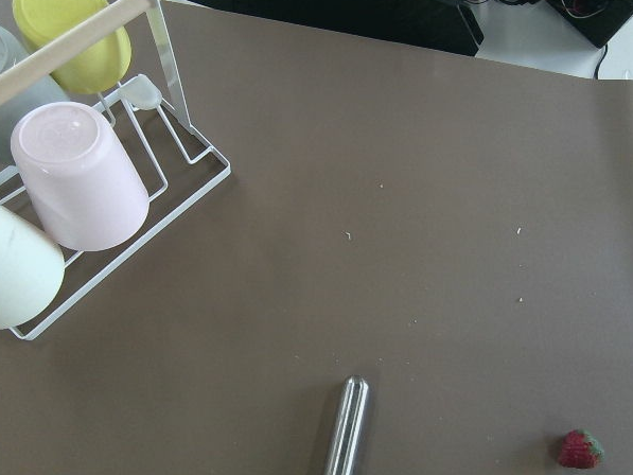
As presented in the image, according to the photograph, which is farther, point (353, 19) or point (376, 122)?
point (353, 19)

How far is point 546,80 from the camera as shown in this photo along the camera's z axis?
1.839 feet

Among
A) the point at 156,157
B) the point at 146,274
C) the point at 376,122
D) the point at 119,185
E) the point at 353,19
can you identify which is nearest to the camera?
the point at 119,185

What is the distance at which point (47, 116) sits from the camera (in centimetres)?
30.0

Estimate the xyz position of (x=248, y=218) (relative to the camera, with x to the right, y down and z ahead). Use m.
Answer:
(-0.064, -0.017, 0.465)

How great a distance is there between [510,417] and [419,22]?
415mm

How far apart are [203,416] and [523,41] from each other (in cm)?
65.3

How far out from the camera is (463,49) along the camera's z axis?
0.56 metres

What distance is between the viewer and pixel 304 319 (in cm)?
44.3

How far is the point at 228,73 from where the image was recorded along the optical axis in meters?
0.51

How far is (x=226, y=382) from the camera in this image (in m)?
0.42

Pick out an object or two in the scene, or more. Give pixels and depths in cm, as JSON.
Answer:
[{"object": "cup rack", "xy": [126, 253], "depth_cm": 43.7}]

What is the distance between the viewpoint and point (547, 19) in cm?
72.5

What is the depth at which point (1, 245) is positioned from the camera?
0.940ft

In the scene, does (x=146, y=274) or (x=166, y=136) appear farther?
(x=166, y=136)

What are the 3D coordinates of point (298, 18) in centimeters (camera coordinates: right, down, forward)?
(-2.1, -25.4, 57.4)

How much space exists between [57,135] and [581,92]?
540 mm

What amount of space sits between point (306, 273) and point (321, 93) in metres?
0.19
